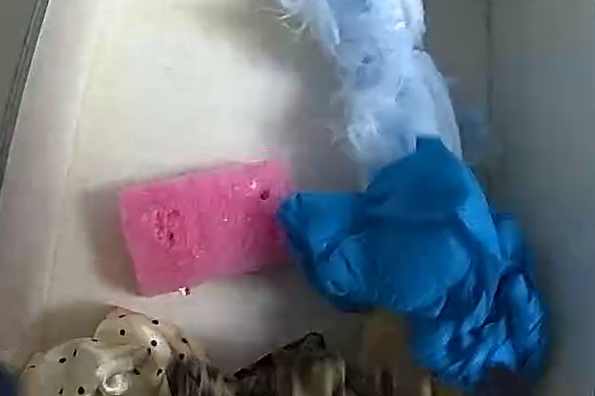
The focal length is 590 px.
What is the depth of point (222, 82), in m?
0.263
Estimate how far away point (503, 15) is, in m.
0.273
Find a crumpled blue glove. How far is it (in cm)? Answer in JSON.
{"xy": [427, 259], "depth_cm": 19.1}
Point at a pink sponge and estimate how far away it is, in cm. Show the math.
Position in the image: (201, 231)
Edges: (197, 169), (221, 278)
Span in pixels = sqrt((221 - 197)^2 + (278 - 169)^2) = 112 px
Real span ≈ 4.5 cm
Depth = focal length * real span / span in pixels = 590 * 4.5 / 112 = 23.7 cm
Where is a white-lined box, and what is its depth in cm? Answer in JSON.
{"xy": [553, 91], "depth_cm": 22.3}
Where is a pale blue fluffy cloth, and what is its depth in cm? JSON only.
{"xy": [370, 34], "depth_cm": 23.6}
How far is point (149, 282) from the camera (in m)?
0.231
